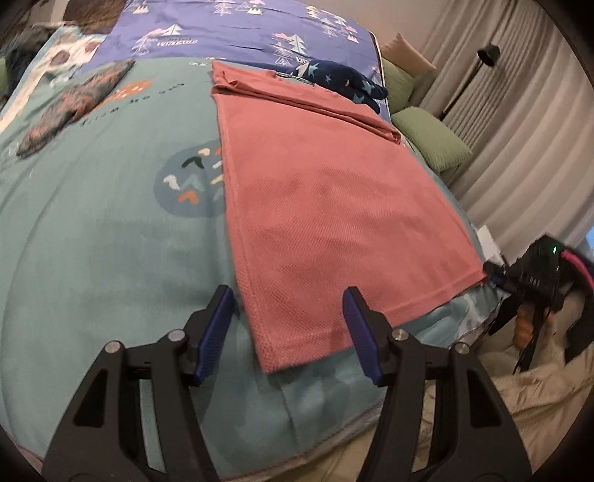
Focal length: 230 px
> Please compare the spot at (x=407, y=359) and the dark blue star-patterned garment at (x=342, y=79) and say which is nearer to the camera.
The spot at (x=407, y=359)
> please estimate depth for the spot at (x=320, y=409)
90 millimetres
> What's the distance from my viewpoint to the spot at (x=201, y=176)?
156 millimetres
